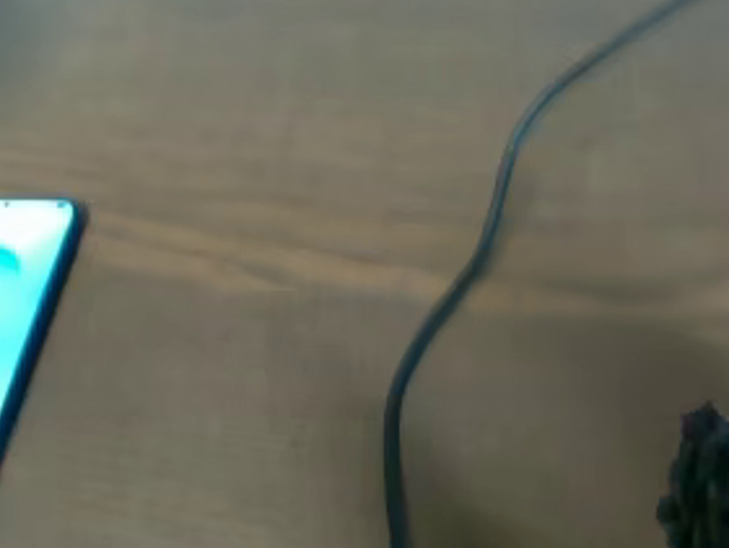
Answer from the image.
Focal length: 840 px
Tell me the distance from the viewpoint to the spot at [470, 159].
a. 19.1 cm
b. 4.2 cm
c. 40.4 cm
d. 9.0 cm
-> c
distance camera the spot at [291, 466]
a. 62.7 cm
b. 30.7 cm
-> b
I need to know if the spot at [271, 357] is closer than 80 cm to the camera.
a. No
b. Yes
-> b
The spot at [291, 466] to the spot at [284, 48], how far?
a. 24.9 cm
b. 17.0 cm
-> a
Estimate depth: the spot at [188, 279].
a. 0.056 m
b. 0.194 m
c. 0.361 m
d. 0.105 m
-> c
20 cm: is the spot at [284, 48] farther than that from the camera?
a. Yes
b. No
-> a
